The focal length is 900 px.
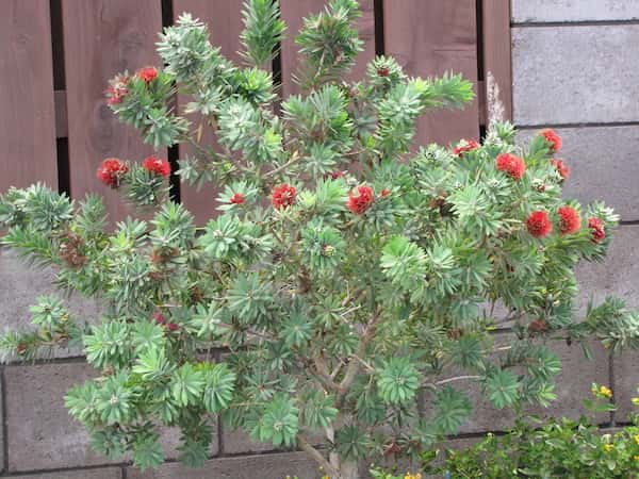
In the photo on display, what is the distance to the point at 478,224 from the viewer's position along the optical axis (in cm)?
236

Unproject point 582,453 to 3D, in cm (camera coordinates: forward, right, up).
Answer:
(355, 103, -84)

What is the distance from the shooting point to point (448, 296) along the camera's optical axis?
2.52 m

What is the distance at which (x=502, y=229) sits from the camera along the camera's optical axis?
243 centimetres

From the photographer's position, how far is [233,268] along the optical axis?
2.81 metres

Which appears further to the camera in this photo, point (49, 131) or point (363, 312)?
point (49, 131)

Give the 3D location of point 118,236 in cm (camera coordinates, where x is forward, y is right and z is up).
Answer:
(265, -59, 1)

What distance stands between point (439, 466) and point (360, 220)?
2.07 metres

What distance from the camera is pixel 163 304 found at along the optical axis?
2809 mm

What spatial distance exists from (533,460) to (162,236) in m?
1.91

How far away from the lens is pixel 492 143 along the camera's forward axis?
9.82ft

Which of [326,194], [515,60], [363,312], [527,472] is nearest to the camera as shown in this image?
[326,194]

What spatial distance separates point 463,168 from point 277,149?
0.56 m

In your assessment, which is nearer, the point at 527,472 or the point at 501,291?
the point at 501,291

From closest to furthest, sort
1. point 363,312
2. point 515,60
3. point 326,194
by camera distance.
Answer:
point 326,194 → point 363,312 → point 515,60

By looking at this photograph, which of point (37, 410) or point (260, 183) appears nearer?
point (260, 183)

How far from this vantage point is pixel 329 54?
9.40ft

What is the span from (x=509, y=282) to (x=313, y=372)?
27.3 inches

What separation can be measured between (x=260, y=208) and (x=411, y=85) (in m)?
0.61

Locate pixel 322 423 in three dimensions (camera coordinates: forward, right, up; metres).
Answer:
(2.64, 0.01, -0.54)

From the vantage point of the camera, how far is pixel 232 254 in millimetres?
2395

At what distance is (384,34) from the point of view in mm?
4105

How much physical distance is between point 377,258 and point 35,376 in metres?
1.95
